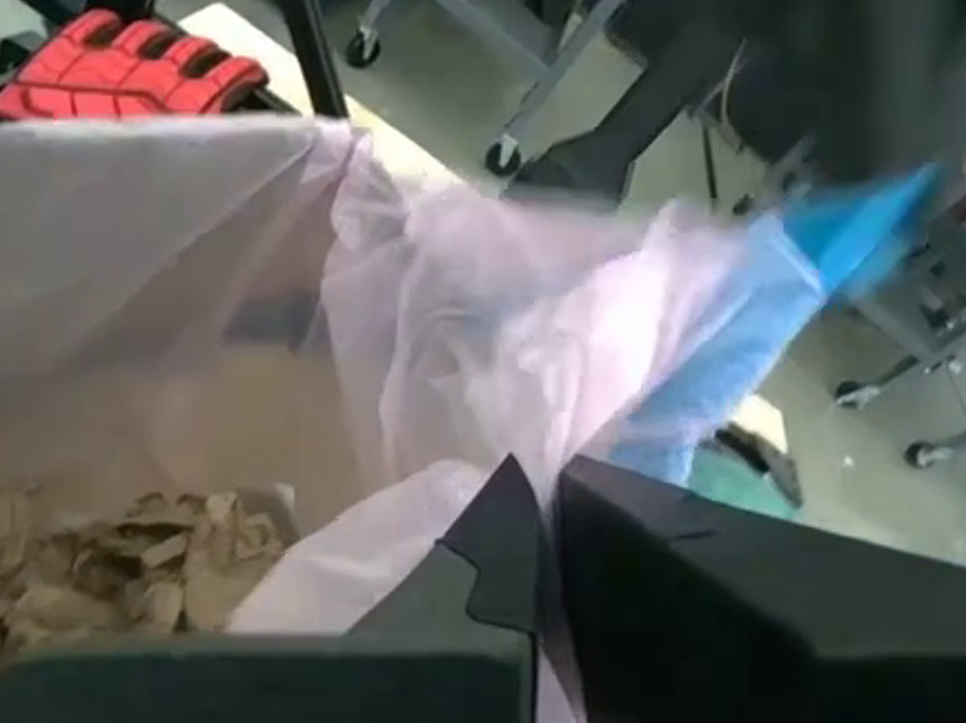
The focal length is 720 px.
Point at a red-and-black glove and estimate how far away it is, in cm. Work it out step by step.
Pixel: (114, 70)
Endpoints: (23, 67), (250, 59)
Size in the image = √((250 - 23)² + (67 - 59)²) = 227 px
Physical size ≈ 14.5 cm
Depth = focal length × physical size / size in the image = 720 × 14.5 / 227 = 46.0 cm
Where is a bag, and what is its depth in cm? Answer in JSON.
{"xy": [268, 357], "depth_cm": 27.2}
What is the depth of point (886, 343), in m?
3.805
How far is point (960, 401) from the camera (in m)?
3.676
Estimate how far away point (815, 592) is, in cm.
4.6
